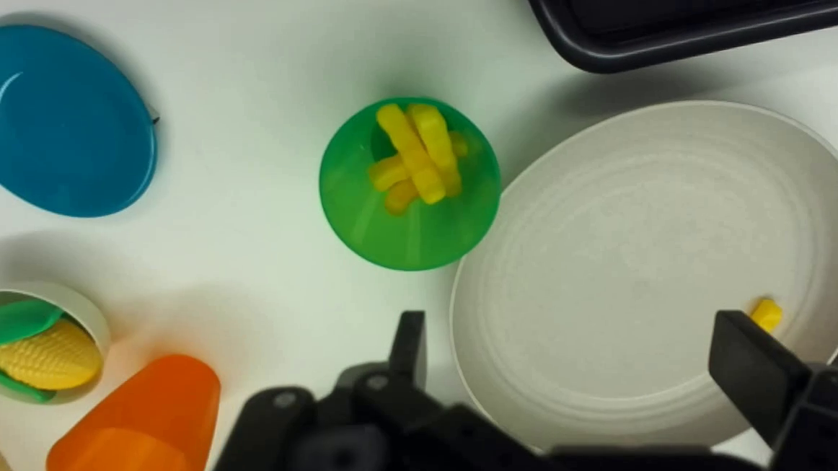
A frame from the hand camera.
Determine whether the green cup at (418, 240) or the orange cup at (126, 460) is closer to the camera. Answer: the green cup
I need the width of the green cup at (418, 240). Answer: 80 mm
What's the camera depth reading for the blue lid? Answer: 279 mm
